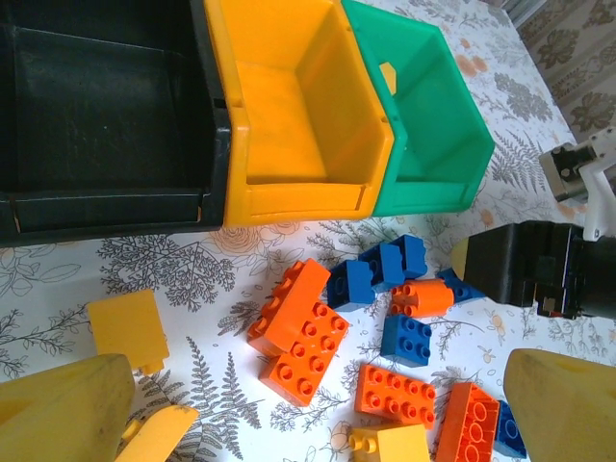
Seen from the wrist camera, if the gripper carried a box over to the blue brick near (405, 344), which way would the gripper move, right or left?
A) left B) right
B

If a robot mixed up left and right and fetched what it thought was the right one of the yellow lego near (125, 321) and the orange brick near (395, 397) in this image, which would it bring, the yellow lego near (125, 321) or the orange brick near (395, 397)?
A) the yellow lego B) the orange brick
A

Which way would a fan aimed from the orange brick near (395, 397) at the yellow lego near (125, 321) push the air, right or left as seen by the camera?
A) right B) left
B

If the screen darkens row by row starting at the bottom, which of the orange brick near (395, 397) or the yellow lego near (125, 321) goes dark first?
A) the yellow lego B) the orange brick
B

